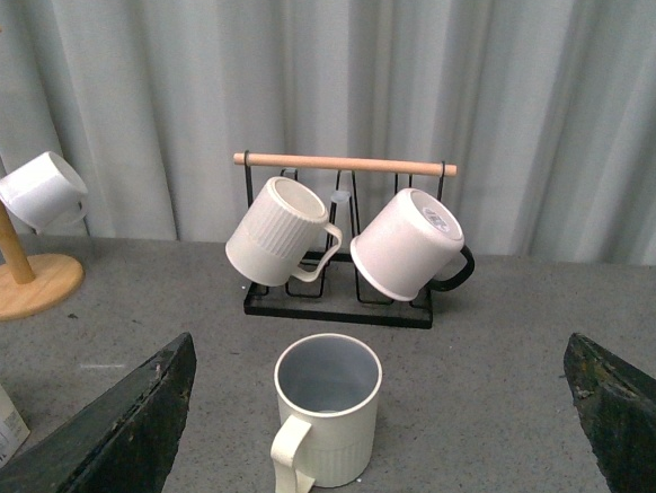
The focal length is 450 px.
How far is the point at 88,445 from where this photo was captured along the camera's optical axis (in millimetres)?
66

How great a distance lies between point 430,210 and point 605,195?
320 mm

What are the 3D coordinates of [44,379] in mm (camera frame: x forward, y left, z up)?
(458, 289, -136)

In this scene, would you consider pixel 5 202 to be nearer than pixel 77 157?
Yes

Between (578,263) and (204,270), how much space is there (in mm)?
542

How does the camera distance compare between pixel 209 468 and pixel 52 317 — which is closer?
pixel 209 468

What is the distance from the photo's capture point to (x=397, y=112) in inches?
24.07

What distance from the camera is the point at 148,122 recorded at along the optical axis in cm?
60.5

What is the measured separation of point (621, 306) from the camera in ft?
1.851

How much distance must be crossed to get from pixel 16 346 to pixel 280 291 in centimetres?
30.0

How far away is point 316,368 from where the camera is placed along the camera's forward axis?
39.2 cm

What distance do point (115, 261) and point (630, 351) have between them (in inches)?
26.33

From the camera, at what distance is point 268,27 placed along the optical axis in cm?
54.1

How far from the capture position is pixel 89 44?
0.534 meters

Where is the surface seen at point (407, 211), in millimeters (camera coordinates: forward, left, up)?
(437, -78, 34)

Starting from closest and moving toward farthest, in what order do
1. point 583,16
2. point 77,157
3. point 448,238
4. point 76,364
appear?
point 448,238 → point 76,364 → point 583,16 → point 77,157

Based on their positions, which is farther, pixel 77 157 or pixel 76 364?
pixel 77 157

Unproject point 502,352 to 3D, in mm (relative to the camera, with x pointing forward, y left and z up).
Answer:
(490, -191, -116)

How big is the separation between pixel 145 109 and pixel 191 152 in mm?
80

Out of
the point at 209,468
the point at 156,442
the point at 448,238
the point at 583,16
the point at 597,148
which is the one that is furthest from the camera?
the point at 597,148

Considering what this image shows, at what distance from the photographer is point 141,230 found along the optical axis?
698mm

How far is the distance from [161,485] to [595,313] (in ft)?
1.950

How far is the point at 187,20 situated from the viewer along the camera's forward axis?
537mm
